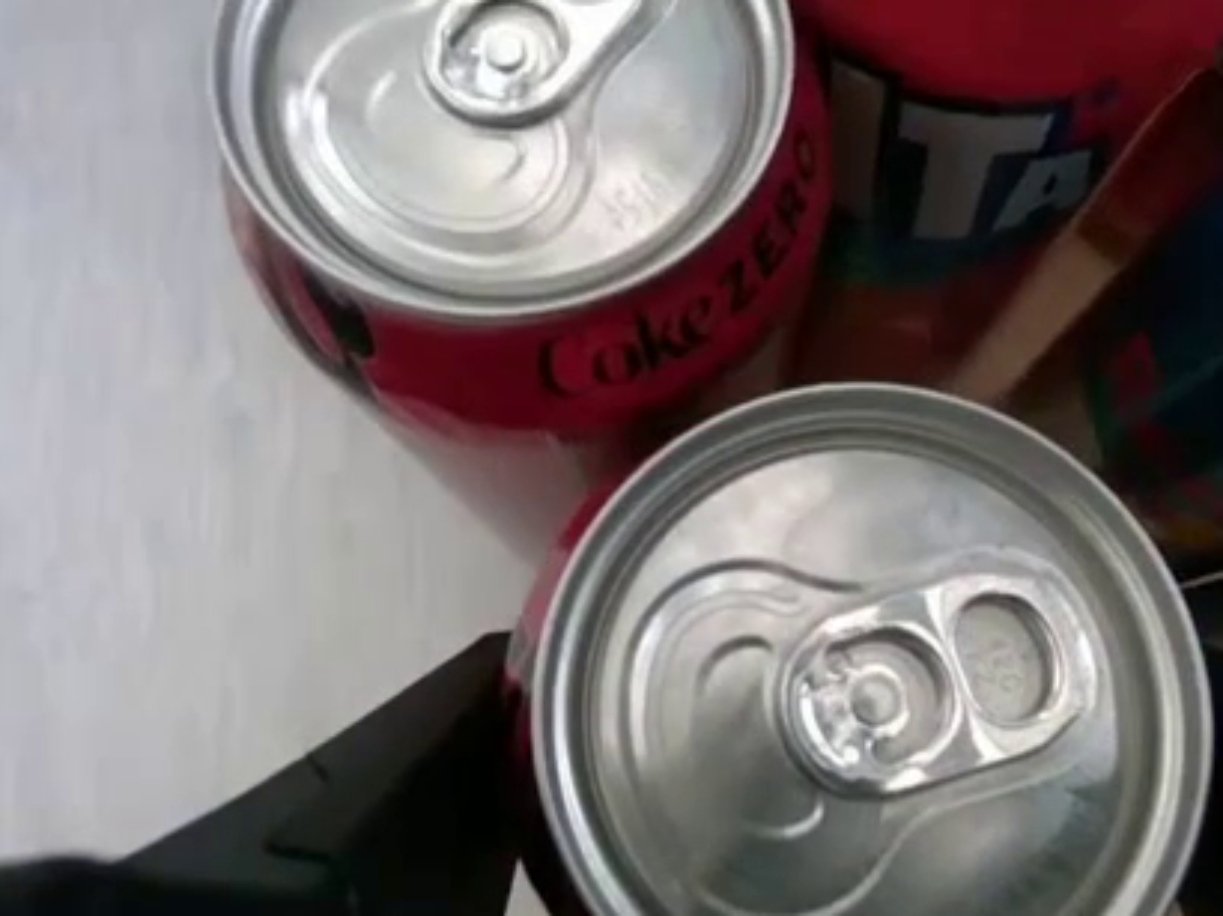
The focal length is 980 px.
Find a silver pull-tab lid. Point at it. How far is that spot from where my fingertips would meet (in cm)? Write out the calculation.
Where the fingertips would meet: at (829, 700), depth ≈ 10.9 cm
Silver pull-tab lid: at (520, 43), depth ≈ 8.9 cm
Ahead = object depth - fingertip depth = 8.9 - 10.9 = -2.0 cm
Right of the fingertips ≈ -3.0 cm
Down from the fingertips ≈ -6.3 cm
Straight-line distance = √(ahead² + right² + down²) = √((-2.0)² + (-3.0)² + (-6.3)²) = 7.3 cm
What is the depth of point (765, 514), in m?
0.09
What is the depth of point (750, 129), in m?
0.09
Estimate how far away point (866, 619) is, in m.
0.09
